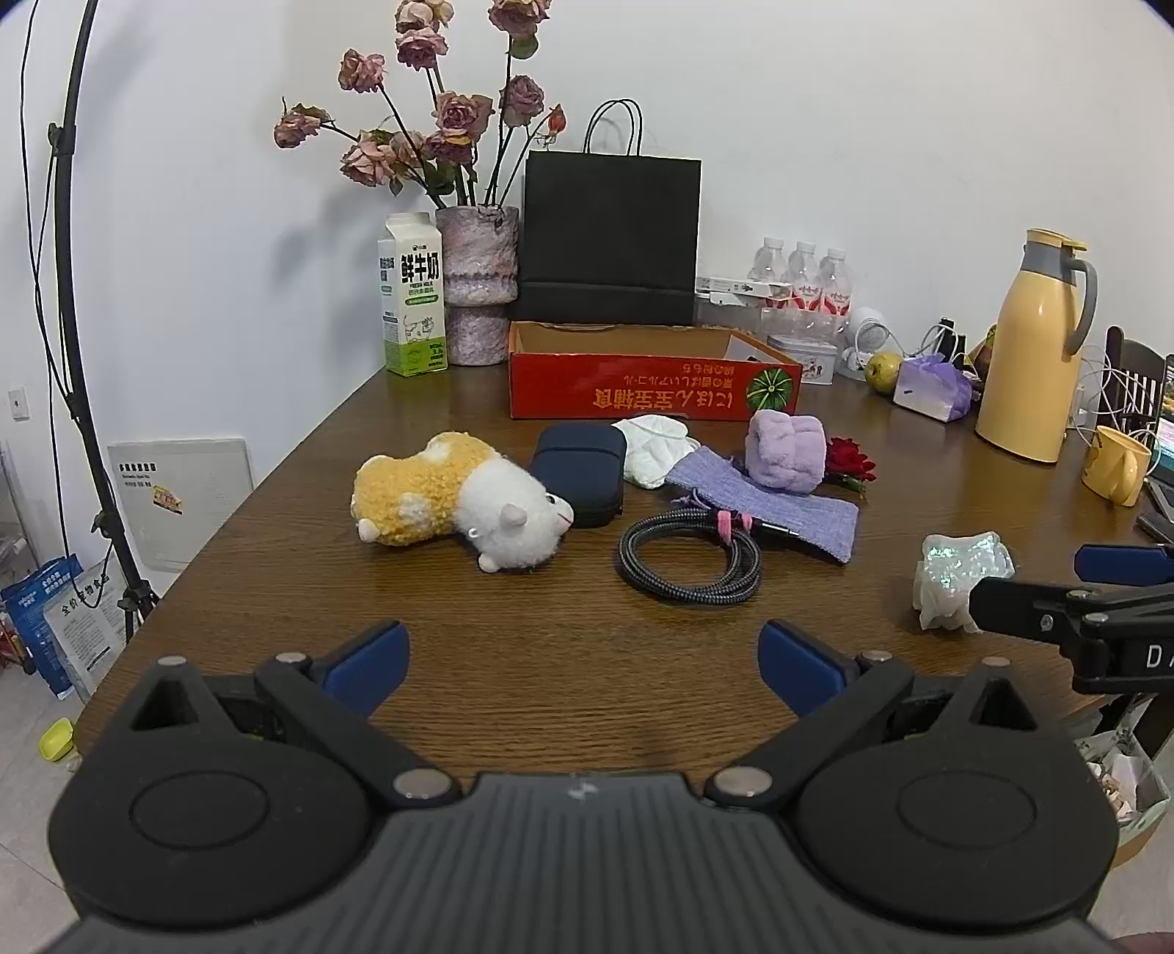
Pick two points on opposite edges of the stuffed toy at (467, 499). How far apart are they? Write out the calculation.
True span ≈ 14.0 cm
Endpoints: (356, 473), (570, 525)
Apparent span = √((570 - 356)² + (525 - 473)²) = 220 px
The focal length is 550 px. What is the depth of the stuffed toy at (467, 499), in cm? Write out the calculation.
Distance from the camera = focal length × true span / apparent span = 550 × 14.0 / 220 = 35.0 cm
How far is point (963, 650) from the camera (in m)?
0.256
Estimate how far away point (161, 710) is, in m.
0.068
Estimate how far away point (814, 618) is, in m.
0.290
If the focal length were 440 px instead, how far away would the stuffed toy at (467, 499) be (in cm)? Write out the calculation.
Distance from the camera = focal length × true span / apparent span = 440 × 14.0 / 220 = 28.0 cm
